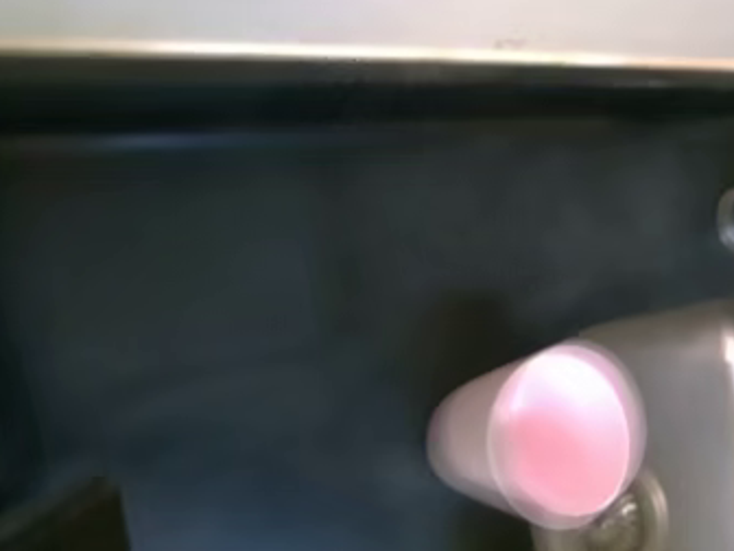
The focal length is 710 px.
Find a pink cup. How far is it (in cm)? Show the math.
Position in the image: (538, 427)
Opposite edges: (509, 366), (574, 526)
Apparent span = sqrt((574 - 509)**2 + (526 - 366)**2) = 173 px
Physical span ~ 7.5 cm
Distance from the camera = focal length * physical span / apparent span = 710 * 7.5 / 173 = 30.8 cm
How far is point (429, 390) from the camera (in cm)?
37.8
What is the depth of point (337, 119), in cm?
36.8
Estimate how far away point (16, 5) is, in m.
0.243
